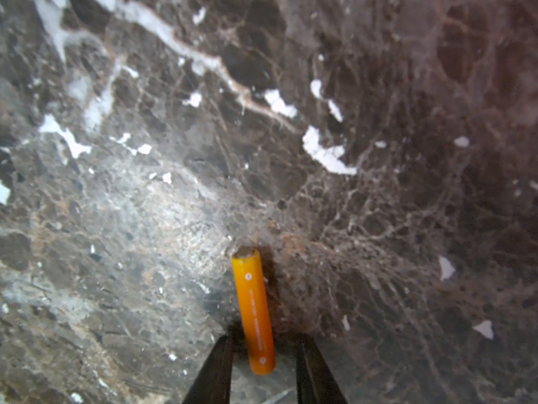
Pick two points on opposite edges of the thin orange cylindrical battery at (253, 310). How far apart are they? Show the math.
Physical size ≈ 1.0 cm
Edges: (240, 313), (268, 308)
Apparent size = √((268 - 240)² + (313 - 308)²) = 28 px
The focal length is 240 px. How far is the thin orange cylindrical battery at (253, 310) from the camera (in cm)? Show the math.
Distance from the camera = focal length × physical size / apparent size = 240 × 1.0 / 28 = 8.6 cm
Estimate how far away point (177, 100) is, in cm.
8.1
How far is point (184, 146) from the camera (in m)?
0.08
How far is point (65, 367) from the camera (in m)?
0.11
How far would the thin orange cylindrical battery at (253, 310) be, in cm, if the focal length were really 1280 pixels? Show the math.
Distance from the camera = focal length × physical size / apparent size = 1280 × 1.0 / 28 = 45.7 cm
